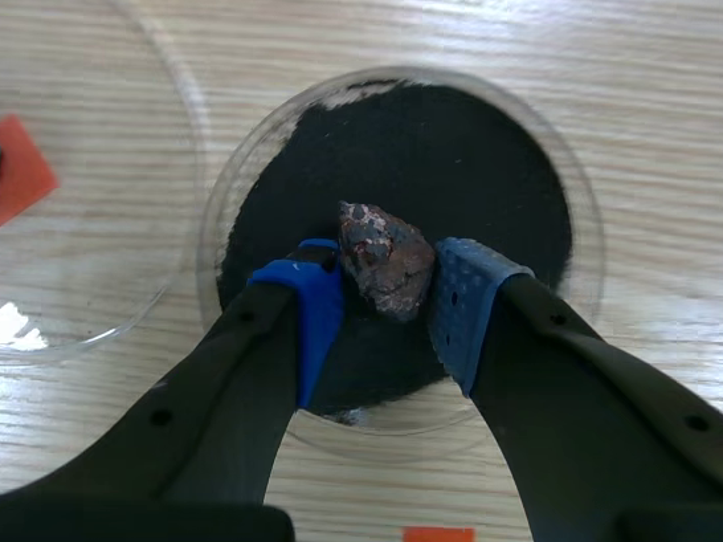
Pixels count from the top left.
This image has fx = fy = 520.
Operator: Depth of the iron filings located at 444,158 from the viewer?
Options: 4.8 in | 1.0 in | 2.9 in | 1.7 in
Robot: 4.8 in
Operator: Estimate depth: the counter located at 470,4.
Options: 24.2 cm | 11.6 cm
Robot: 11.6 cm
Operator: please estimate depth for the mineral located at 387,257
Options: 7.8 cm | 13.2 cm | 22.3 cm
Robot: 13.2 cm
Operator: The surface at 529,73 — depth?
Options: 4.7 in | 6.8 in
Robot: 4.7 in
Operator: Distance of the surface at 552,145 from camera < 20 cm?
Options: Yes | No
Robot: Yes
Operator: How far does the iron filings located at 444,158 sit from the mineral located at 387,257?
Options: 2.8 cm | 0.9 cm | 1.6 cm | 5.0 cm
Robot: 2.8 cm
